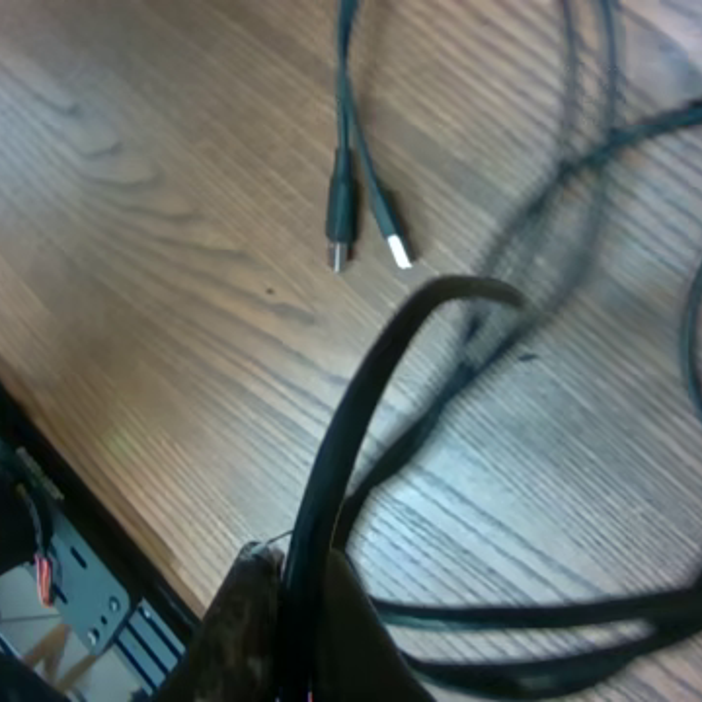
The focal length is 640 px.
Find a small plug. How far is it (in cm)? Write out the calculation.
Position in the image: (342, 194)
Edge pixels: (342, 147), (342, 270)
Size in pixels = 270 - 147 = 123 px
Real size ≈ 5.1 cm
Depth = focal length * real size / size in pixels = 640 * 5.1 / 123 = 26.5 cm
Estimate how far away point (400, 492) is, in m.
0.284
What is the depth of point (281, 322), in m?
0.298
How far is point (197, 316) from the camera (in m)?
0.326
